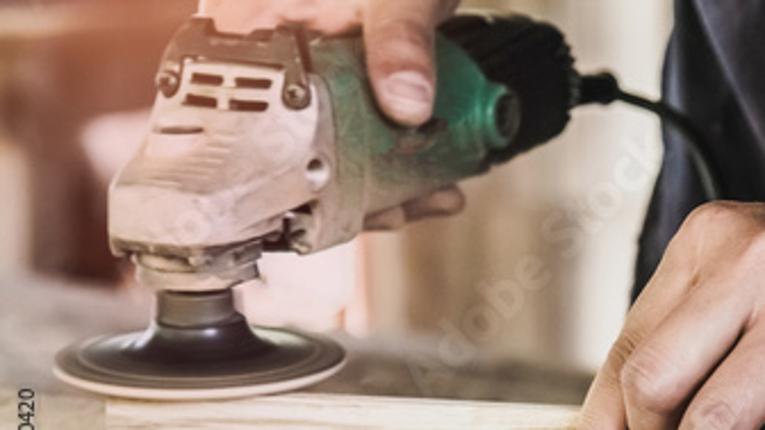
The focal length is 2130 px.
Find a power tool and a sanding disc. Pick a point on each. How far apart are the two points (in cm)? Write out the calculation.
Power tool: pixel (297, 183), depth ≈ 80.0 cm
Sanding disc: pixel (199, 356), depth ≈ 77.8 cm
Difference across the image ≈ 7.2 cm
Depth difference = 80.0 - 77.8 = 2.2 cm
Distance = √(difference across the image² + depth difference²) = √(7.2² + 2.2²) = 7.5 cm
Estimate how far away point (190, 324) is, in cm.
79.2
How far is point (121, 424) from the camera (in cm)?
72.6
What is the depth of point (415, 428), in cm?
71.3
